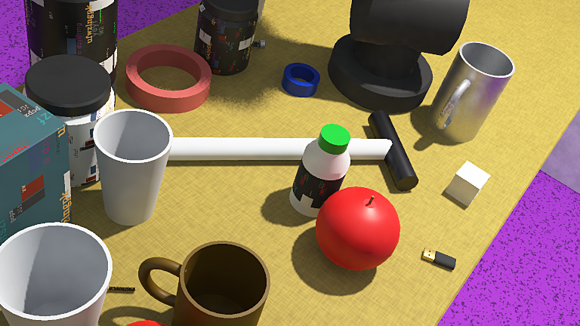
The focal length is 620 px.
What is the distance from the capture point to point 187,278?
512 mm

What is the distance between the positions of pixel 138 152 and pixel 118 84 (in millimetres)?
170

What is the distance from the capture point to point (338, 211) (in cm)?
57.9

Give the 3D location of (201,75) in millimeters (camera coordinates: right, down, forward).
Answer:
(-106, -104, 739)

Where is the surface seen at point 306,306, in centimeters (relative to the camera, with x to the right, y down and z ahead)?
(1.5, 13.4, 57.8)

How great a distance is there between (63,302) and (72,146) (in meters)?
0.14

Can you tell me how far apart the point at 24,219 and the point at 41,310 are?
3.27 inches

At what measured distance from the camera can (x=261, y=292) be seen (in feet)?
1.66

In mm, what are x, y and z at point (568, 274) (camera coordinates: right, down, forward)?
(712, 285, 1589)

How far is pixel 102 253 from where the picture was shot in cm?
46.8

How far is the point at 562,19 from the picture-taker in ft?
3.64

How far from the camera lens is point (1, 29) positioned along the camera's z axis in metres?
1.76

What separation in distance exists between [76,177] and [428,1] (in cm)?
43.6

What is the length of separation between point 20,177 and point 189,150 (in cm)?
22.3

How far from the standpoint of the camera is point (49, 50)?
1.969 ft

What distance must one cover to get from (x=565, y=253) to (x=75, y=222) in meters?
1.42

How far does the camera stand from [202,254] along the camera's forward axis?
1.660ft

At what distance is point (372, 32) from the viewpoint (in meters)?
0.74
